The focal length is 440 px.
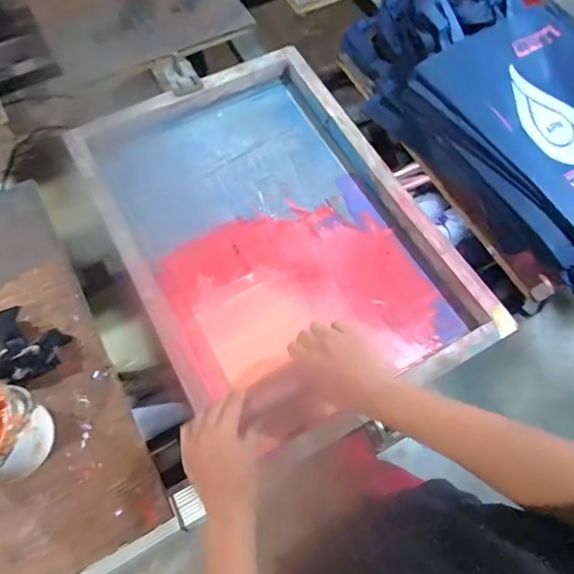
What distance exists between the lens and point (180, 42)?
37.85 inches

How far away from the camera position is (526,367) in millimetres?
1734

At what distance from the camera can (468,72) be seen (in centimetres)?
74.4

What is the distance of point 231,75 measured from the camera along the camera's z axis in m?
0.82

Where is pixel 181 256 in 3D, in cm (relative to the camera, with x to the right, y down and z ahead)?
(-16.7, -4.7, 69.5)

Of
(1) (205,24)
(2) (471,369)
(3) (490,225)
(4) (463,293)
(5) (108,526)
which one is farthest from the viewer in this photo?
(2) (471,369)

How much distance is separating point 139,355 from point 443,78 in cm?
97.2

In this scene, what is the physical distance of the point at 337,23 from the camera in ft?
7.40

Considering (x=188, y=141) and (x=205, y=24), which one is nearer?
(x=188, y=141)

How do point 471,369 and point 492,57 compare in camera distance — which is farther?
point 471,369

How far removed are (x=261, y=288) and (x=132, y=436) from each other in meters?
0.28

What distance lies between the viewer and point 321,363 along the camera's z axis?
512 millimetres

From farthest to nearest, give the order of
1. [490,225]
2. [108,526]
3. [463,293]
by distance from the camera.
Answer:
[490,225], [463,293], [108,526]

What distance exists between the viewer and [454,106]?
718mm

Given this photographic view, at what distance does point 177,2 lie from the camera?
96.6cm

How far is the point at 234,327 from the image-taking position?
26.03 inches

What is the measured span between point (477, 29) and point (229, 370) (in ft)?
2.33

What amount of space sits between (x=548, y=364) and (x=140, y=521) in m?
1.68

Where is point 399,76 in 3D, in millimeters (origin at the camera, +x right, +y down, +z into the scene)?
(204, -379, 800)

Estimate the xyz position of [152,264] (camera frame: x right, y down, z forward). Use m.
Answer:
(-0.208, -0.034, 0.678)

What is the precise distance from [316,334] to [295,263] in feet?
0.62

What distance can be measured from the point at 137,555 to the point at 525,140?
4.922 feet

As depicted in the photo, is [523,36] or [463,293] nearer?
[463,293]
